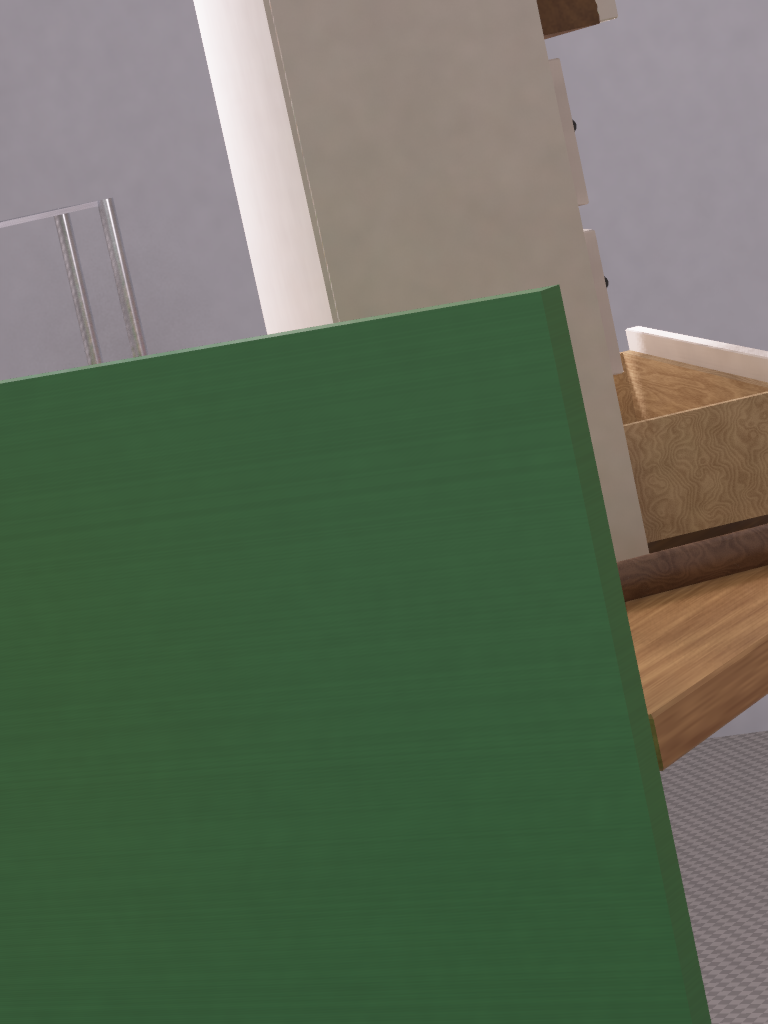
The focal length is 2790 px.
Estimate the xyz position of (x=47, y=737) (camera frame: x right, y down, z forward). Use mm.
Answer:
(-187, 125, 1554)

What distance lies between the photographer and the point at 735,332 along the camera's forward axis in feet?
15.817

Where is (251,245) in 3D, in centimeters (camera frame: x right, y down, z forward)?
(-10.5, -21.1, 221.6)

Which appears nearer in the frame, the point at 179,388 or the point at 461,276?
the point at 179,388

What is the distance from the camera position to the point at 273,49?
68.69 inches

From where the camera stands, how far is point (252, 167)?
2059 millimetres

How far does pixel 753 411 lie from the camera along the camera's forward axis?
1828 millimetres

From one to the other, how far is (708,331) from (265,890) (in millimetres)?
3430

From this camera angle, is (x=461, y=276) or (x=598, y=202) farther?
(x=598, y=202)

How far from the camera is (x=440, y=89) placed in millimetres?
1754

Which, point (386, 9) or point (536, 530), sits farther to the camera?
point (386, 9)

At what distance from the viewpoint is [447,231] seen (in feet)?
5.790

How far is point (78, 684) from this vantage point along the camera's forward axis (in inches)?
60.41

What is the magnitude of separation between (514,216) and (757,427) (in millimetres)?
217

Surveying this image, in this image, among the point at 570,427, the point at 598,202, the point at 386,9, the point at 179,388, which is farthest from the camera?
the point at 598,202

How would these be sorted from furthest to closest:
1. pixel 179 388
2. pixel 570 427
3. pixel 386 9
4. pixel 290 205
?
1. pixel 290 205
2. pixel 386 9
3. pixel 179 388
4. pixel 570 427

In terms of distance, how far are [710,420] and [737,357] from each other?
0.136 metres

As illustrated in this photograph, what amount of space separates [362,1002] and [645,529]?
460mm

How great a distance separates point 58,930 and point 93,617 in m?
0.193

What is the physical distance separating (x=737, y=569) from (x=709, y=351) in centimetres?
34.0

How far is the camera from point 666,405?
85.26 inches

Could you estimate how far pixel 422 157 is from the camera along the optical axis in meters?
1.758

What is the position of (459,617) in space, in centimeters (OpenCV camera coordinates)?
(3.8, 5.3, 140.0)
